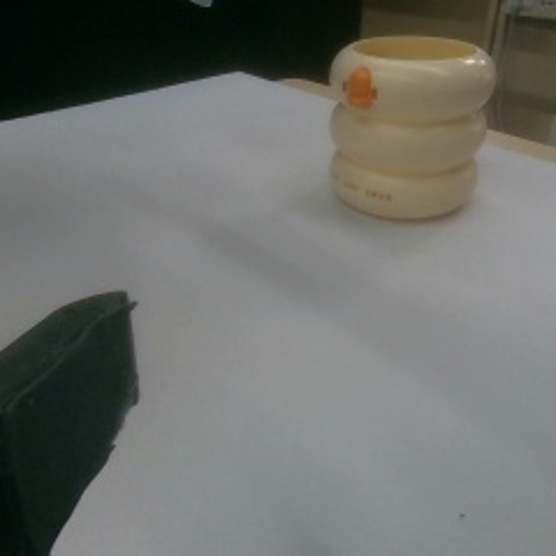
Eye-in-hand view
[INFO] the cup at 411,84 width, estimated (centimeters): 9.5
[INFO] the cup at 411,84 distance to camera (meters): 0.279
